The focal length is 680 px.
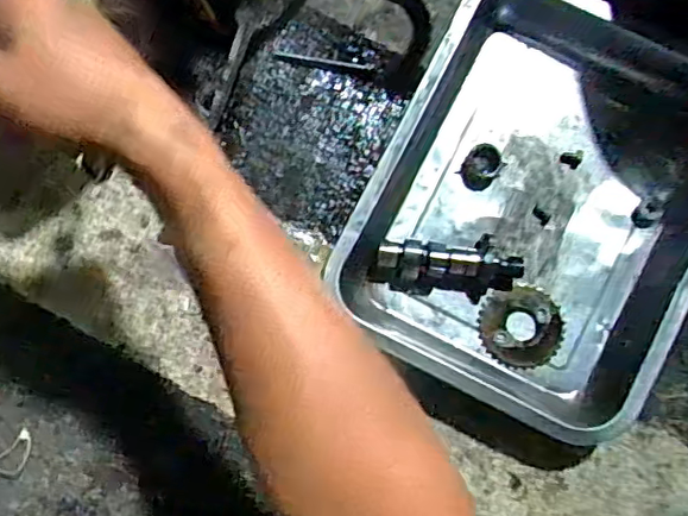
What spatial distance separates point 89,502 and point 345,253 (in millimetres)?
283

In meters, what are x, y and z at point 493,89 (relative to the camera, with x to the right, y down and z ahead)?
(0.117, -0.132, 0.541)

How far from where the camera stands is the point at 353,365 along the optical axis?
1.006ft

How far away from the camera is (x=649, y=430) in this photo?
0.513 m

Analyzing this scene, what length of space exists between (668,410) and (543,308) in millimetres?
119

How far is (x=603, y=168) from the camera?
533mm

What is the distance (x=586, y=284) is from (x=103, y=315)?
14.84 inches

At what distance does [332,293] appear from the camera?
0.495m

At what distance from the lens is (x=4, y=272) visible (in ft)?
1.747

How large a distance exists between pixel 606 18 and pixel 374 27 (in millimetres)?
173

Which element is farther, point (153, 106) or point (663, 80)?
point (663, 80)

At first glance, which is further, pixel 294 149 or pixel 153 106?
pixel 294 149

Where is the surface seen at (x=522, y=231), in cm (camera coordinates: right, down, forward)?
(13.7, -2.1, 53.3)

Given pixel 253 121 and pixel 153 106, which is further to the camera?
pixel 253 121

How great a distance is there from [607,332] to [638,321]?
2.2 centimetres

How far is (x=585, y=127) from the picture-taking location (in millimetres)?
541

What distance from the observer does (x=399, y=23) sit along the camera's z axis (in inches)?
21.82

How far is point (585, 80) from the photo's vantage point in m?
0.542

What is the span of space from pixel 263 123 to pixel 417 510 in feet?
1.154

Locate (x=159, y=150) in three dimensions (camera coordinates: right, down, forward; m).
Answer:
(-0.082, -0.048, 0.300)

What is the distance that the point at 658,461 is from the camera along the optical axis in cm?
51.2
